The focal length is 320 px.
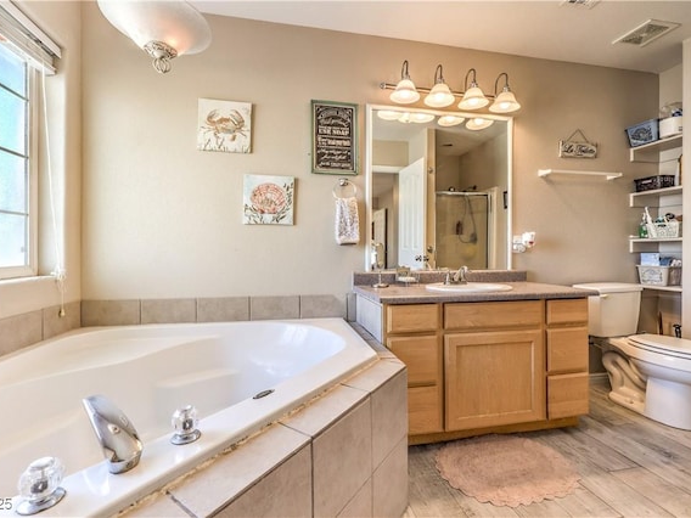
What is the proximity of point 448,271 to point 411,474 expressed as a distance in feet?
3.91

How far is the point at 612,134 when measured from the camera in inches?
99.1

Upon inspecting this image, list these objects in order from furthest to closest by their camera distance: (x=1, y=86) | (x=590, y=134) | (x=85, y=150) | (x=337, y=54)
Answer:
(x=590, y=134) → (x=337, y=54) → (x=85, y=150) → (x=1, y=86)

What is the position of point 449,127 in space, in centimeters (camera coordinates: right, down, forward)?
(70, -90, 223)

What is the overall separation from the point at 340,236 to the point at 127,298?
1.27m

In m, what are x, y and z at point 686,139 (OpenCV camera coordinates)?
(2.25, -0.79, 2.23)

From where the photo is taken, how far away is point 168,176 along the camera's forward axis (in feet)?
5.91

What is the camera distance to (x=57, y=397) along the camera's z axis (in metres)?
1.17

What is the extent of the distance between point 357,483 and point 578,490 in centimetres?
108

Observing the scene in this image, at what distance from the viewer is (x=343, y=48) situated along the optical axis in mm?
2034

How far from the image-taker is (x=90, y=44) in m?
1.70

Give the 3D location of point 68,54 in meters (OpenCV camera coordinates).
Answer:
(-1.42, -1.05, 1.59)

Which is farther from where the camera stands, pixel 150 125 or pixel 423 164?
pixel 423 164

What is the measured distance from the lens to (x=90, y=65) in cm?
170

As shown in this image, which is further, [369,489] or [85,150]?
[85,150]

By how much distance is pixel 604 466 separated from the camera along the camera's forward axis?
1568 millimetres

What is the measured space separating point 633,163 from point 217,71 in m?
3.05

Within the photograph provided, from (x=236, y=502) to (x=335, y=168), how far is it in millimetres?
1757

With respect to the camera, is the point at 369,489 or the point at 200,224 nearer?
the point at 369,489

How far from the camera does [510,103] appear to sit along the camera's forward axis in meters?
2.16

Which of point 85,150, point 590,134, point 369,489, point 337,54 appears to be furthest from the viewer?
point 590,134

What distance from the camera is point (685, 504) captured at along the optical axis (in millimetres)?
1343

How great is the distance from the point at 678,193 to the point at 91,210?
385 cm
